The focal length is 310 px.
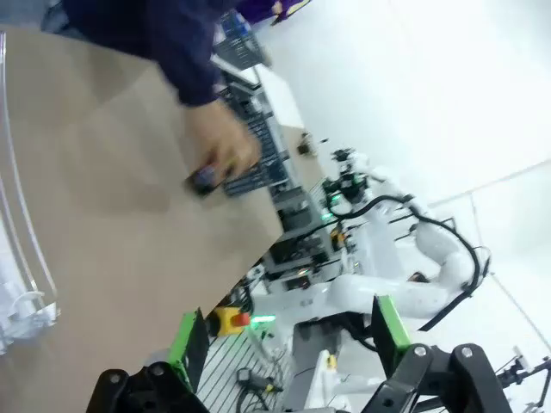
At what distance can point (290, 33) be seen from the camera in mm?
3804

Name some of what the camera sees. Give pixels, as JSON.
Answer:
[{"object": "held can", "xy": [206, 179]}]

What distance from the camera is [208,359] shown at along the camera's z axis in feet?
2.44

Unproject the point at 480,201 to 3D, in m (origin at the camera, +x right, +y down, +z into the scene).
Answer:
(2.518, -0.268, 3.378)

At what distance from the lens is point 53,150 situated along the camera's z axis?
0.36 m

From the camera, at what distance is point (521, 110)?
2.92m

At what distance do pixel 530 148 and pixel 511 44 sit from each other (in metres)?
1.41

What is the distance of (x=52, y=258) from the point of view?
319 millimetres

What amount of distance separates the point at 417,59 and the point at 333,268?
2.81m

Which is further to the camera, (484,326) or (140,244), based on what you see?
(484,326)

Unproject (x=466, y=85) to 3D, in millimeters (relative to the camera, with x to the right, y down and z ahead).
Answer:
(2318, -1726, 3168)

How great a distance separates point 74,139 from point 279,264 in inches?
109.53

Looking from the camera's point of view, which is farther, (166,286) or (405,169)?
(405,169)

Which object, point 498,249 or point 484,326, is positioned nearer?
point 484,326

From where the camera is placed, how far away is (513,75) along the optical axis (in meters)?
2.85

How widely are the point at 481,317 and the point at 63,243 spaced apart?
332.5 cm

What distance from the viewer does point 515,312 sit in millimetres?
2323

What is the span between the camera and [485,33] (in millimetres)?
2884
